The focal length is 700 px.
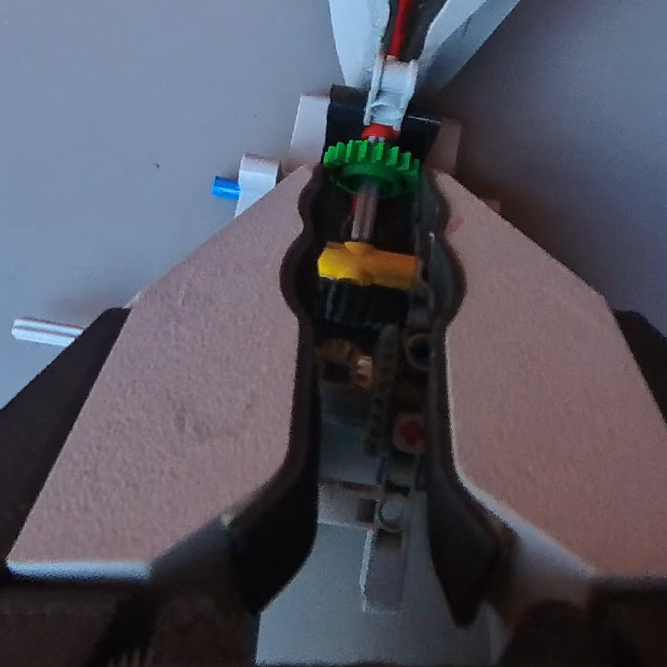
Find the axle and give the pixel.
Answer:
(403, 8)

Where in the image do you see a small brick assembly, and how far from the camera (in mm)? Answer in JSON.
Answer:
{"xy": [365, 264], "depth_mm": 144}

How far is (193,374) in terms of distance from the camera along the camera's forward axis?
0.286ft

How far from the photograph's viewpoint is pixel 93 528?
72 mm

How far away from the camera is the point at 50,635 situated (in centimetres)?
6.5

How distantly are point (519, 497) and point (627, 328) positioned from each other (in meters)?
0.032

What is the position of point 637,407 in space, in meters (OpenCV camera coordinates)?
(0.035, 0.008, 0.080)

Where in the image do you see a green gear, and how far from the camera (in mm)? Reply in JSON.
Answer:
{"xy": [370, 165], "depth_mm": 137}

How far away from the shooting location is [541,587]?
69 mm

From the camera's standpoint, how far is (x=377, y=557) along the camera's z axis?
15.3 cm

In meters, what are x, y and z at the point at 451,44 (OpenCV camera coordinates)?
(0.026, -0.063, 0.141)

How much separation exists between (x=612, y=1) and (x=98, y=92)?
0.143 metres

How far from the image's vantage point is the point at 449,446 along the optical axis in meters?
0.077

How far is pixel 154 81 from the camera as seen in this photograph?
0.559 ft

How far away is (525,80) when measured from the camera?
17.9 cm
